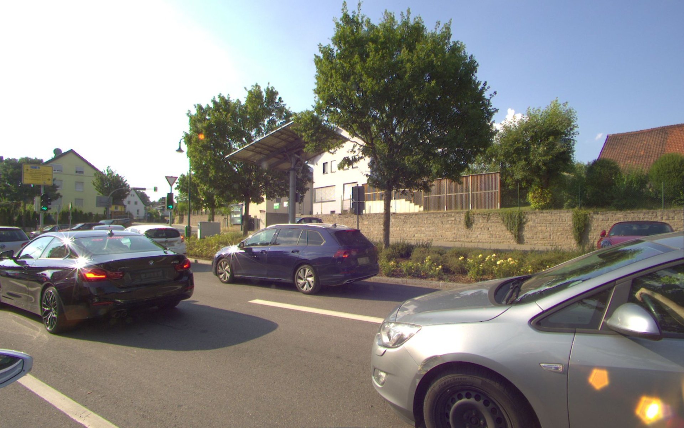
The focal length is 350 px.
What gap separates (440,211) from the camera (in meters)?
27.3

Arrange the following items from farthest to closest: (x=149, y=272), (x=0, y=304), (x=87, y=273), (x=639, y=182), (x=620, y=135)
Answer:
(x=620, y=135), (x=639, y=182), (x=0, y=304), (x=149, y=272), (x=87, y=273)

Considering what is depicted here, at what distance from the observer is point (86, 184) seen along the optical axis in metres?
60.3

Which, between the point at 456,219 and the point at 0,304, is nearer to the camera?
the point at 0,304

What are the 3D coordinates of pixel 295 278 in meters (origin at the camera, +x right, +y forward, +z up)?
(-1.04, 7.70, -1.21)

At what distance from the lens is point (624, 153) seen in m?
33.8

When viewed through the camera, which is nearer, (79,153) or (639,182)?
(639,182)

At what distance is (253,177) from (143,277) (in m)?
13.9

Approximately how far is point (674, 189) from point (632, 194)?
1596 millimetres

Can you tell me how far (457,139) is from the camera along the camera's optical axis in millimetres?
9079

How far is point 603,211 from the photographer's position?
18.3 meters

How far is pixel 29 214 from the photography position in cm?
4537

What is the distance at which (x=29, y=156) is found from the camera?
1733 inches

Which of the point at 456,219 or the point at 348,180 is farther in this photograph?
the point at 348,180

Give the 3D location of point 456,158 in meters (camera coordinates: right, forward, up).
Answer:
(3.42, 10.48, 1.80)

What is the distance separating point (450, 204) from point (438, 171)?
18.5m

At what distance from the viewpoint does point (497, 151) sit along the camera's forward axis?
67.0 ft

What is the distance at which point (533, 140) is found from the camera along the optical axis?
2214cm

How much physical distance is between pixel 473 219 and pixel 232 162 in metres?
15.5

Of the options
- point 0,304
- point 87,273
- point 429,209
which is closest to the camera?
point 87,273

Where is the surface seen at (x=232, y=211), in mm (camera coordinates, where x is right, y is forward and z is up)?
(-14665, 46714, 1128)

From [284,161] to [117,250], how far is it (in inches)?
403

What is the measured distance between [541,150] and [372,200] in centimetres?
1734
